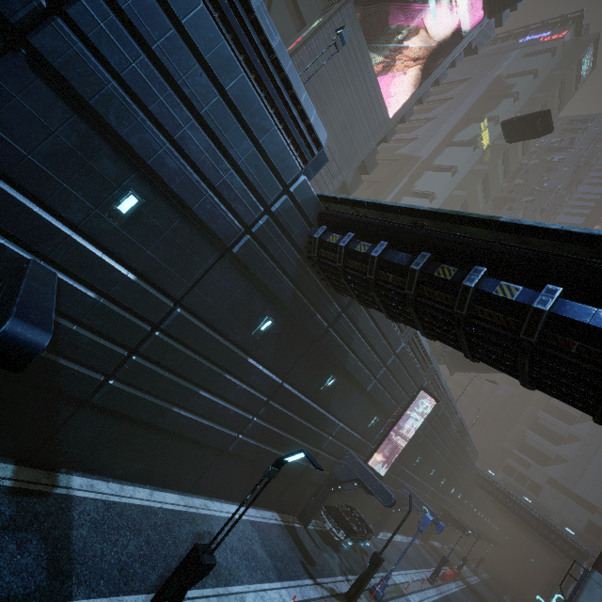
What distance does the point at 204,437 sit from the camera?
11.6m

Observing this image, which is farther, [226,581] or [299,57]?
[299,57]

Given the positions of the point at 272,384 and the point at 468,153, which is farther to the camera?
the point at 468,153

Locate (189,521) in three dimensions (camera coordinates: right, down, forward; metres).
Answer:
(-4.14, 8.19, 11.18)

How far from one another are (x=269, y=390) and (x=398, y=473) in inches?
740

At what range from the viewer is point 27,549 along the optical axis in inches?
267

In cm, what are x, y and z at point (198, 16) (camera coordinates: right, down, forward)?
(-238, -664, 702)

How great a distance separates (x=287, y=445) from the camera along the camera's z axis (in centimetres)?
1486

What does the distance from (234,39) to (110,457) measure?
518 inches

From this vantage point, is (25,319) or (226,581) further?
(226,581)

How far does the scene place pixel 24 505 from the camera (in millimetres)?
7504

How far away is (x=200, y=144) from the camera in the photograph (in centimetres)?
798

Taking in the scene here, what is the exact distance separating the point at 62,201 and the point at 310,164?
733 centimetres

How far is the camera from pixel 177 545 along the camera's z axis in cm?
988

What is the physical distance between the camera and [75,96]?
254 inches

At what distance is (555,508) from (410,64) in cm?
8989

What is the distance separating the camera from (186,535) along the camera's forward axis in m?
10.5

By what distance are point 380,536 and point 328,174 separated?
31478 millimetres

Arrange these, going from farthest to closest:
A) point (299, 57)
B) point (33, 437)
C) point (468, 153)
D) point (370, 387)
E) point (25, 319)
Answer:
point (468, 153) → point (299, 57) → point (370, 387) → point (33, 437) → point (25, 319)

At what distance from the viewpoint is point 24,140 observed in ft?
20.6

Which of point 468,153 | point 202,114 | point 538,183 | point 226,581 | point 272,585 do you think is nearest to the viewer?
point 202,114

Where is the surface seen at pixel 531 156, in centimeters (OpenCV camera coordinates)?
(5150, -3220, 6712)

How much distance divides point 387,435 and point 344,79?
994 inches
